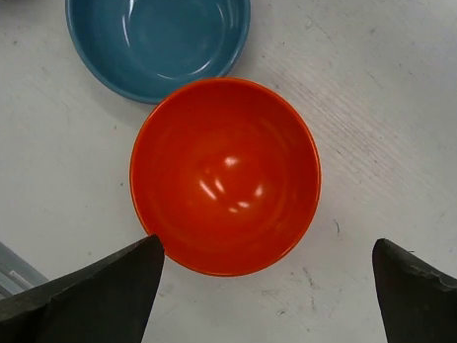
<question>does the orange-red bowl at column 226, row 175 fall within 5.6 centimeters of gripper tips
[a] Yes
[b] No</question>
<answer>[b] No</answer>
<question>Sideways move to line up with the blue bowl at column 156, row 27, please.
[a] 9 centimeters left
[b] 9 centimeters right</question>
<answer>[a] 9 centimeters left</answer>
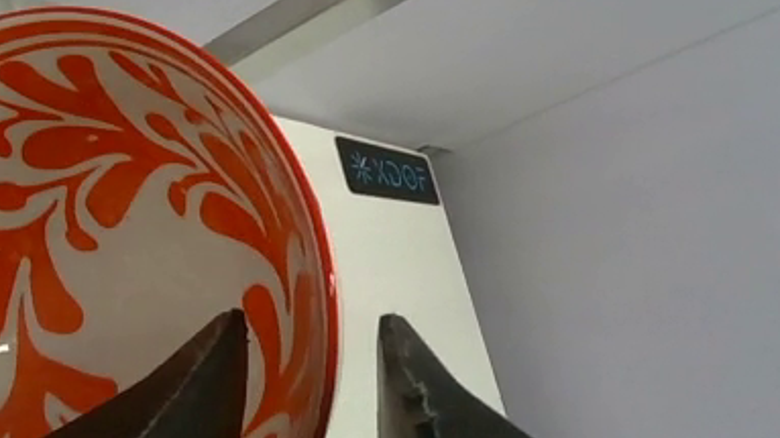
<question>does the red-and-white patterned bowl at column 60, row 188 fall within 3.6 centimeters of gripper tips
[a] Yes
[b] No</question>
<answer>[b] No</answer>
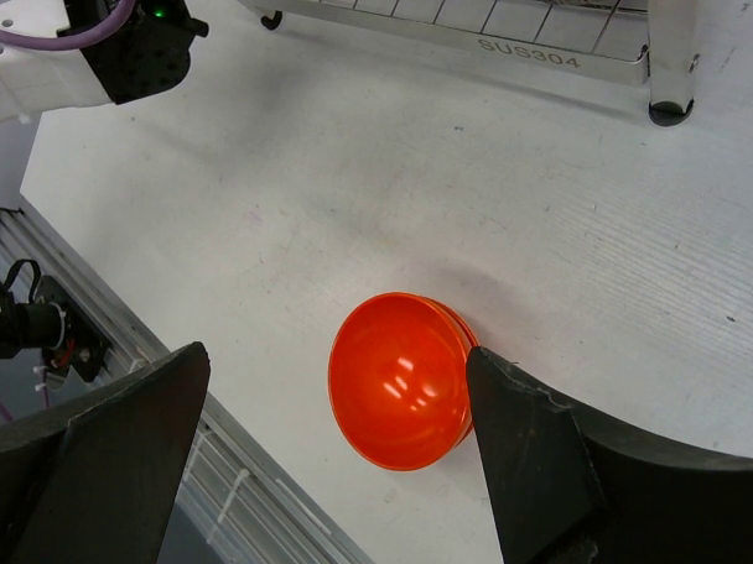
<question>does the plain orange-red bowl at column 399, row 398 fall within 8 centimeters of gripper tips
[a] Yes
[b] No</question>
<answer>[b] No</answer>
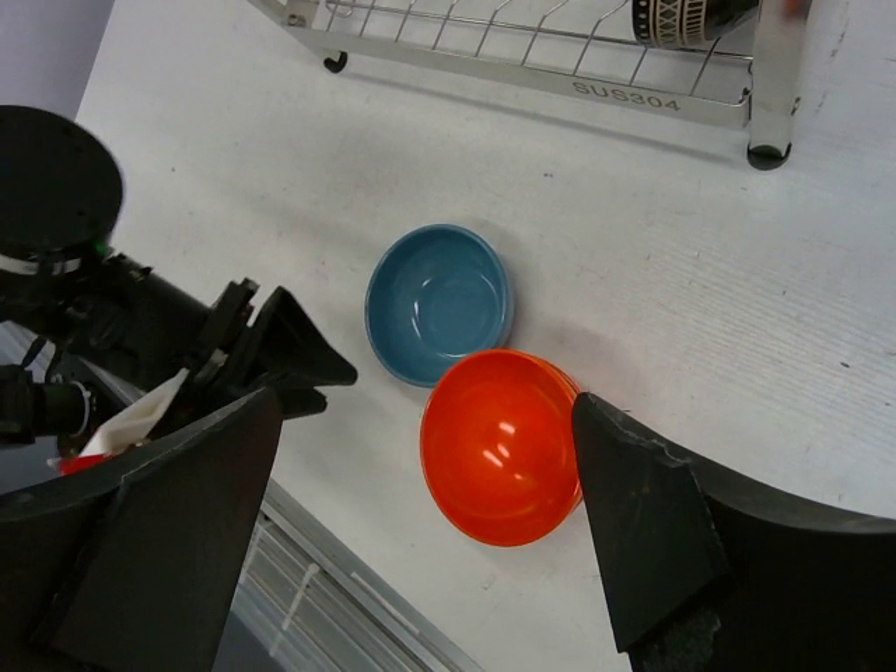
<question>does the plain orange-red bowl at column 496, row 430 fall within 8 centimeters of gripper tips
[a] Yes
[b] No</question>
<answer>[b] No</answer>
